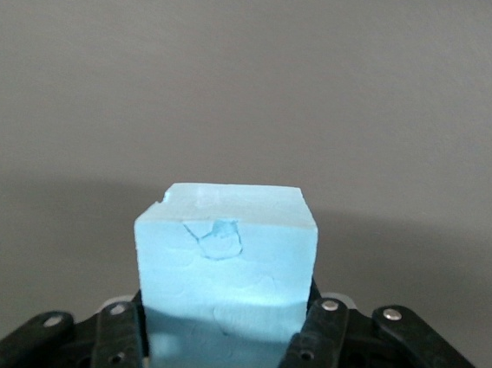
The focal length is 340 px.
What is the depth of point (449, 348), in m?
0.092
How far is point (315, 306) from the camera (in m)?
0.114
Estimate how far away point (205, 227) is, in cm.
10.8
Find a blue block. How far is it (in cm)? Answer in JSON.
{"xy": [226, 251], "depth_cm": 11.0}
